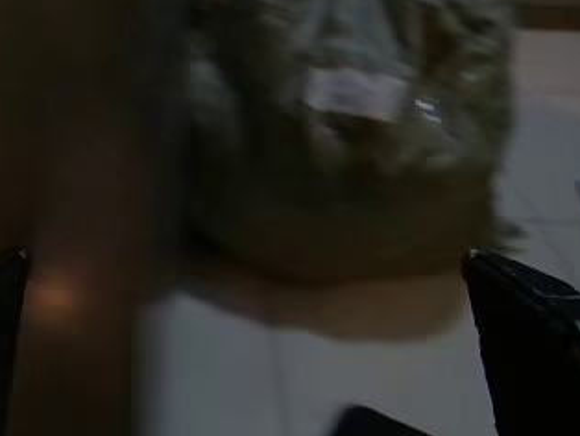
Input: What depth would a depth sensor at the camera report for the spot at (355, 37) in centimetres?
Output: ~109.5 centimetres
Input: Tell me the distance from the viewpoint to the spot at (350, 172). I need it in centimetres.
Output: ~108.9 centimetres
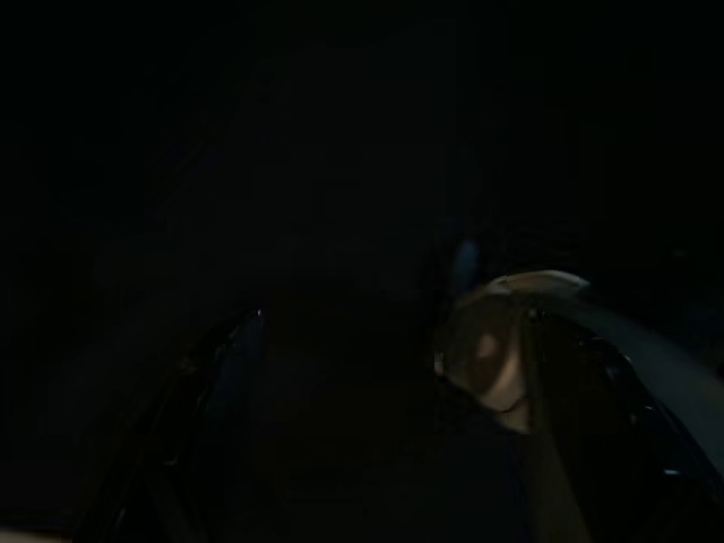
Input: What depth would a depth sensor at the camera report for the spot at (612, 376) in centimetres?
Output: ~8.1 centimetres
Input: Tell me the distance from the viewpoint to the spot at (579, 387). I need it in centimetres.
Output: ~9.0 centimetres
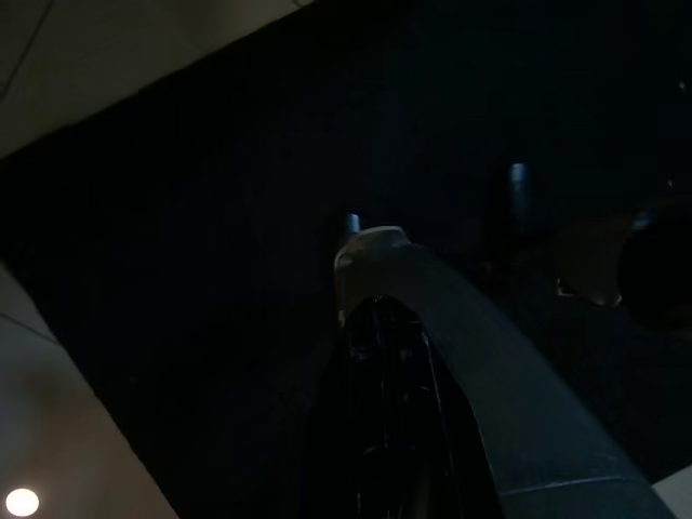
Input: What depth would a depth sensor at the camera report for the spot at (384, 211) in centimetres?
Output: ~67.0 centimetres
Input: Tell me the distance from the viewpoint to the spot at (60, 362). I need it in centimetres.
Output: ~69.3 centimetres
